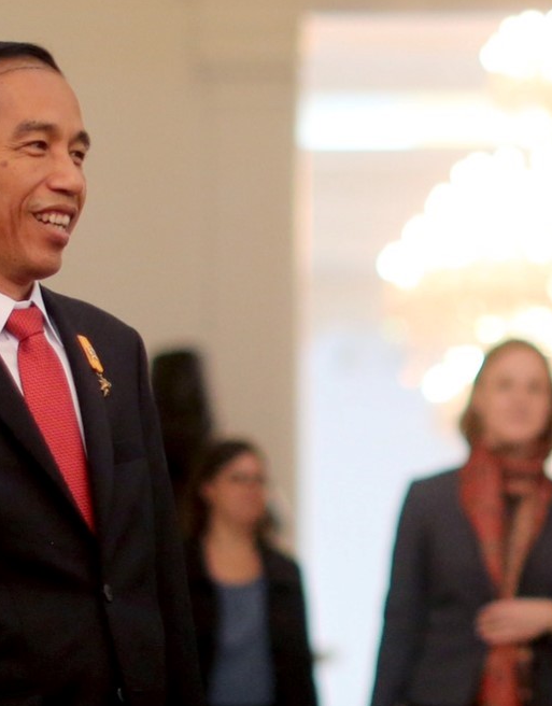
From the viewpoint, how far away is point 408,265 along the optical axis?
11385 millimetres

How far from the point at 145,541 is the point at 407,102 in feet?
39.2

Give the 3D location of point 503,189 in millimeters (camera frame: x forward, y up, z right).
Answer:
(10412, 853, 1187)

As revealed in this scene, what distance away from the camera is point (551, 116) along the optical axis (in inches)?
397

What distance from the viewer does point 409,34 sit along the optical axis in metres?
12.6

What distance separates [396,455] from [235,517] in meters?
14.2

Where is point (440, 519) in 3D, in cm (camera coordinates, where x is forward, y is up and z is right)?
(453, -38, 38)

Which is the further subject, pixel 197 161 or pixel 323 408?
pixel 323 408

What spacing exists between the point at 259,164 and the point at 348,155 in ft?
23.0

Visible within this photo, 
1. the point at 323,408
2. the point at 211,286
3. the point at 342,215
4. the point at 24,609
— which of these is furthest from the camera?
the point at 323,408

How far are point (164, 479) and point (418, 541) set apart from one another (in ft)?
6.73

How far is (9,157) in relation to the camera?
239 cm

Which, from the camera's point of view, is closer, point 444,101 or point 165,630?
point 165,630

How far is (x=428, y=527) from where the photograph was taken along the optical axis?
4536mm

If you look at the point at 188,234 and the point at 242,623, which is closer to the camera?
the point at 242,623

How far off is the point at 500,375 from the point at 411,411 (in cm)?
1468

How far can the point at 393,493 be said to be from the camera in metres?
19.4

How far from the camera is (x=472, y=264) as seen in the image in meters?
10.5

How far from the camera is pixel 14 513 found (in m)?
2.28

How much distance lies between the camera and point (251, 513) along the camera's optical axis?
522 centimetres

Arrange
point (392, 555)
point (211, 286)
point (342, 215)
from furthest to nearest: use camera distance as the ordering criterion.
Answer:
point (342, 215)
point (211, 286)
point (392, 555)

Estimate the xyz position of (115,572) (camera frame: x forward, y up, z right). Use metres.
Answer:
(2.35, -0.26, -0.19)

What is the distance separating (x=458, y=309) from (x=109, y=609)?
8.54 meters
